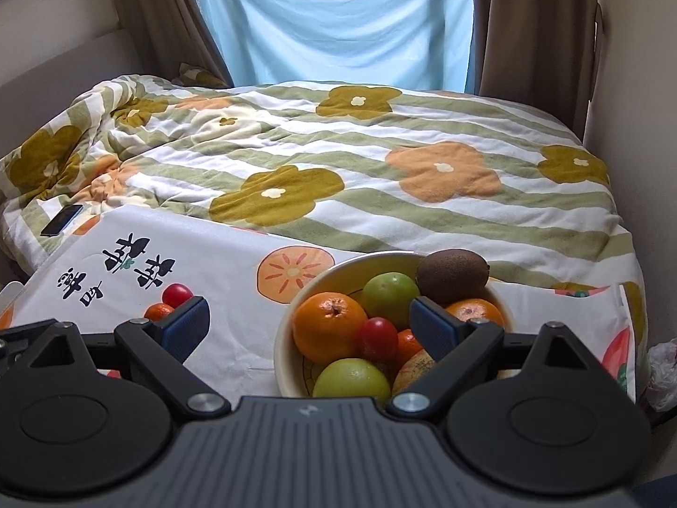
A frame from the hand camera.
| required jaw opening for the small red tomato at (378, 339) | 2.8 centimetres |
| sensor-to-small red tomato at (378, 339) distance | 23.4 centimetres |
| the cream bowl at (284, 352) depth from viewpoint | 26.0 centimetres |
